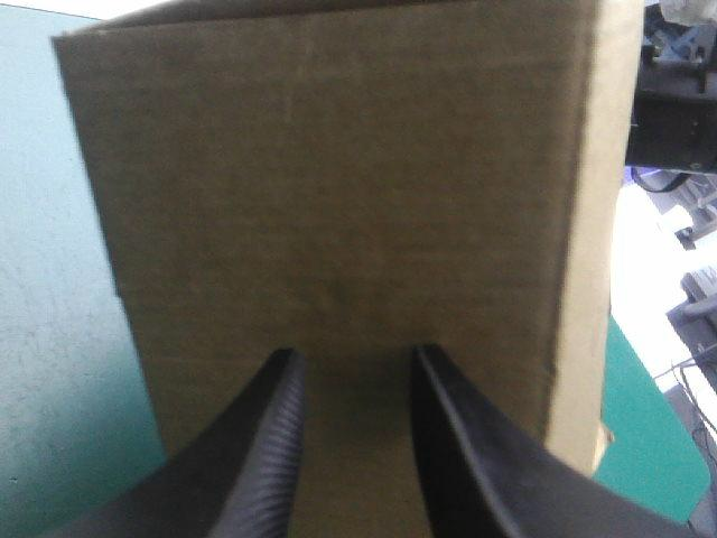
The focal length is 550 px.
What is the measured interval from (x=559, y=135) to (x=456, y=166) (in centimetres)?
1.9

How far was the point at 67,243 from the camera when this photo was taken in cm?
43.7

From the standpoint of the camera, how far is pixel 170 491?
0.222ft

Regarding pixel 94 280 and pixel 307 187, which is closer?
pixel 307 187

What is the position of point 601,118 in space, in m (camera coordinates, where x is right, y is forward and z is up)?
(0.048, 0.108, 0.024)

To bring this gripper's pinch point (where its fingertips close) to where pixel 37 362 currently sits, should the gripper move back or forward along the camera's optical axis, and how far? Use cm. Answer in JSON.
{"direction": "forward", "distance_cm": 25.9}

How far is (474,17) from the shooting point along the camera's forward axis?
0.307 feet

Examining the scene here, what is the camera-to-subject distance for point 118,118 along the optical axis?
11.7cm

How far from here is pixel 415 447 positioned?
0.115m

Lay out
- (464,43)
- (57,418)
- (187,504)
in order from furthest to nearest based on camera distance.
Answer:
(57,418) → (464,43) → (187,504)

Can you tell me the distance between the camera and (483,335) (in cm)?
11.7

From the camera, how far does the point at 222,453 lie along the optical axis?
7.7cm

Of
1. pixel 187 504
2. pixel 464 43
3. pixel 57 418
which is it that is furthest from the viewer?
pixel 57 418

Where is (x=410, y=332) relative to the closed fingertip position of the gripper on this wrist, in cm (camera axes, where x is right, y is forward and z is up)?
(1.1, 0.1, 1.2)

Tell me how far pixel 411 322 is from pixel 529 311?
2.4 centimetres

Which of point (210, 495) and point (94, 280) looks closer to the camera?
point (210, 495)

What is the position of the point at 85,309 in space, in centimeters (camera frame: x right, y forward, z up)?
(-20.1, 41.8, -5.1)

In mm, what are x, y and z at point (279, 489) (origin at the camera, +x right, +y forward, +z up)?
(-12, 91, -40)

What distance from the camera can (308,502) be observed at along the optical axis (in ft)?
0.490

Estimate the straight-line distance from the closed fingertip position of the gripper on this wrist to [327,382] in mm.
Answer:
14

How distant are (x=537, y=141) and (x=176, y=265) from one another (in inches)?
3.26

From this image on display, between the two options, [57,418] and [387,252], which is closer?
[387,252]

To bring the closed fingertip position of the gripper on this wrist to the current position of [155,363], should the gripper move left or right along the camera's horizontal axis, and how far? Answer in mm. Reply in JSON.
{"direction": "left", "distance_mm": 53}

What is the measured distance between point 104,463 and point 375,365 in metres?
0.321

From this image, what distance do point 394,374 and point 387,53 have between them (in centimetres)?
6.9

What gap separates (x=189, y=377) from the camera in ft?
0.465

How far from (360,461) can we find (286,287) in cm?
5.0
